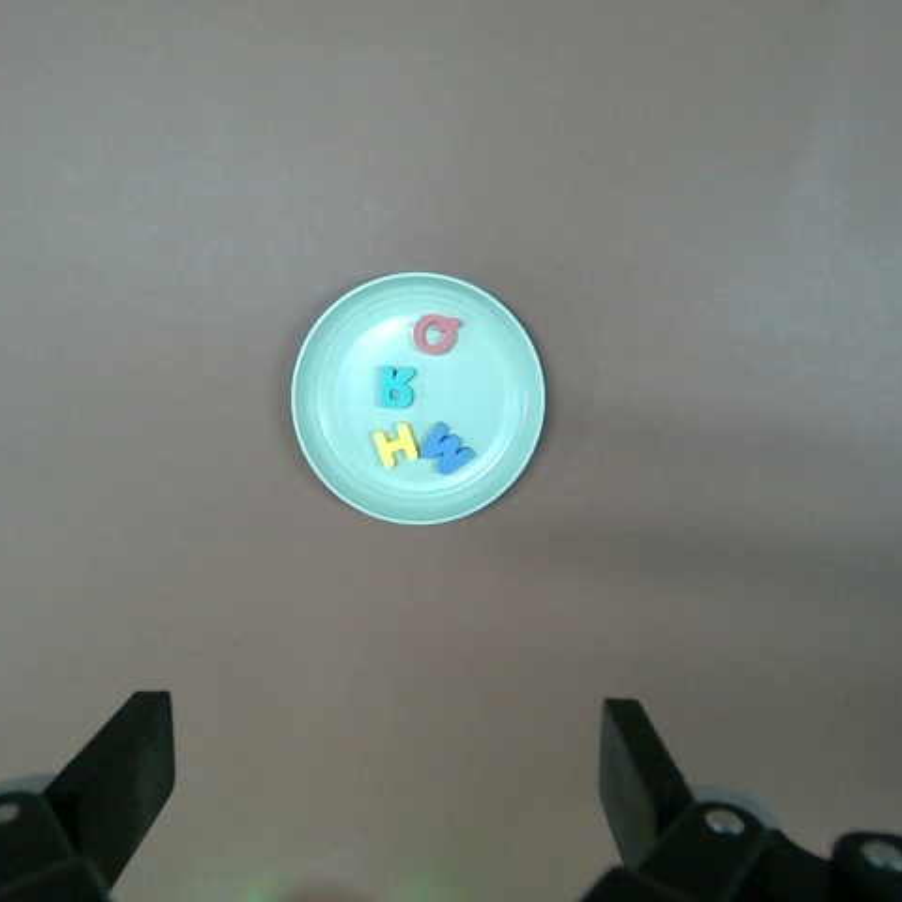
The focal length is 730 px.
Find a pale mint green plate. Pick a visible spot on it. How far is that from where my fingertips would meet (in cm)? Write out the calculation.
Where the fingertips would meet: at (388, 734), depth ≈ 16.4 cm
Pale mint green plate: at (485, 386), depth ≈ 59.0 cm
Forward = object depth − fingertip depth = 59.0 − 16.4 = 42.6 cm
Right of the fingertips ≈ 5.2 cm
Down from the fingertips ≈ -12.1 cm
Distance = √(forward² + right² + down²) = √(42.6² + 5.2² + (-12.1)²) = 44.6 cm
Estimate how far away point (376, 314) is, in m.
0.577
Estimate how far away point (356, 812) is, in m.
0.673
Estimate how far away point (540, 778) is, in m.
0.664
